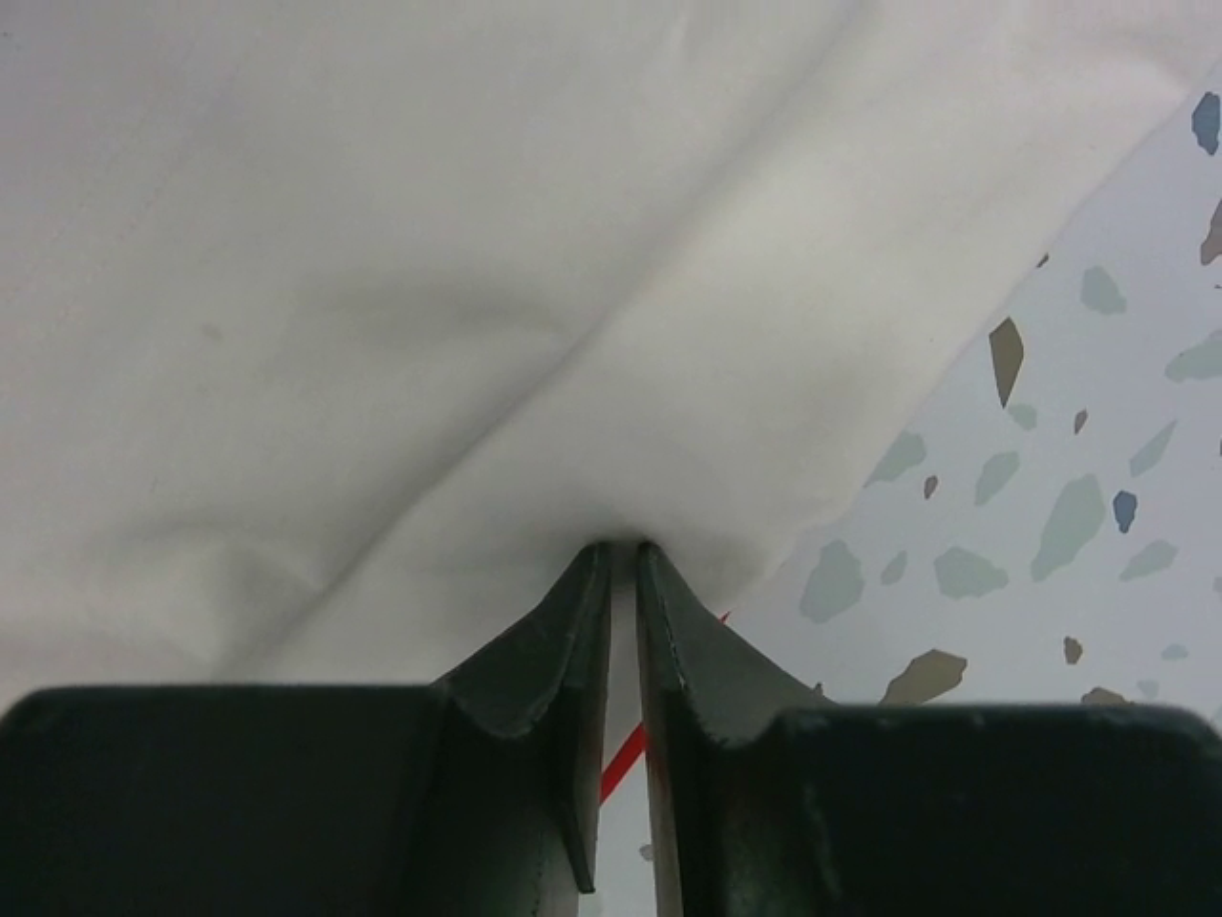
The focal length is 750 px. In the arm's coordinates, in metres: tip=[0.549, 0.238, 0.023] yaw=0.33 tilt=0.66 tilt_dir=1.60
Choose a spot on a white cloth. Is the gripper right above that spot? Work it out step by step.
White cloth: pixel (401, 300)
Where the gripper would land: (619, 560)
Error right in the image ~ -0.038 m
Error up in the image ~ 0.051 m
Image right, in the arm's axes = (cos(yaw), sin(yaw)) = (cos(0.33), sin(0.33)) = (0.946, 0.324)
Image up, in the arm's axes = (-sin(yaw), cos(yaw)) = (-0.324, 0.946)
Move = error right * image right + error up * image up = -0.038 * (0.946, 0.324) + 0.051 * (-0.324, 0.946) = (-0.052, 0.036) m
New position = tip + move = (0.549, 0.238) + (-0.052, 0.036) = (0.497, 0.274) m
Distance to move = sqrt((-0.052)**2 + 0.036**2) = 0.063 m
Lined up (within 0.02 m)? 0.063 >= 0.02, so no
